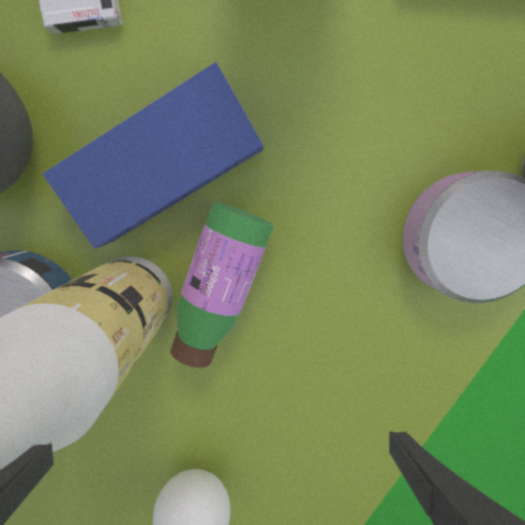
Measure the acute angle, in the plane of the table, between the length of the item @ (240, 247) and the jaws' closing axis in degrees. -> 68°
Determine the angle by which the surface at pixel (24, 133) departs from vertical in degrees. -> 13°
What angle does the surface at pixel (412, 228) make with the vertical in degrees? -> 0°
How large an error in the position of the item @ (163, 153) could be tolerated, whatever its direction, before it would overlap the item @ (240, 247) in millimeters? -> 13 mm
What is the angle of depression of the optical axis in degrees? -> 78°
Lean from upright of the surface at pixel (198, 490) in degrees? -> 15°
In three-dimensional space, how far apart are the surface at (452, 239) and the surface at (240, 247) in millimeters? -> 132 mm
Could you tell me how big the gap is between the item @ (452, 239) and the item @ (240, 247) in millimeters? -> 92 mm
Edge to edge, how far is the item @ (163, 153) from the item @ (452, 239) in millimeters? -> 110 mm
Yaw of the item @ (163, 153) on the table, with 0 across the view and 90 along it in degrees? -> 30°
